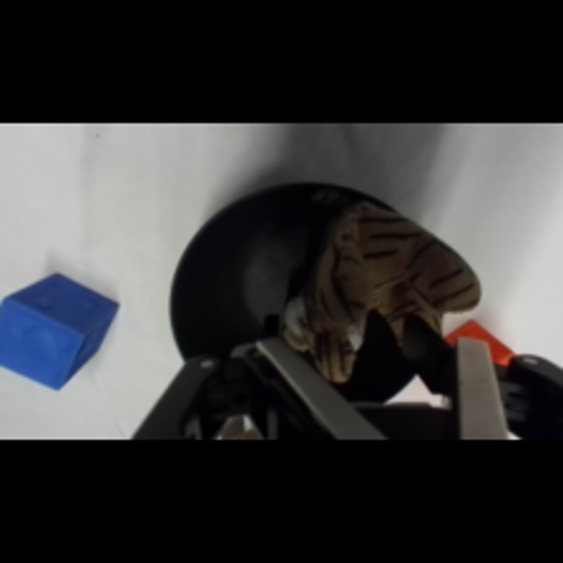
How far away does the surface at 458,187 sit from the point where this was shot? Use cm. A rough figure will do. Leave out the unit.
23
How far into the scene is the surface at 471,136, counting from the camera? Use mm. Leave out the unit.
215
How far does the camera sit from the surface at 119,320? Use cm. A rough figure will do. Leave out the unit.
26
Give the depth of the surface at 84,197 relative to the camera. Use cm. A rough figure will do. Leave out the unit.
22
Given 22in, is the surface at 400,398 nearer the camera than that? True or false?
True.
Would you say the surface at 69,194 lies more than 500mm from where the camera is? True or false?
False.
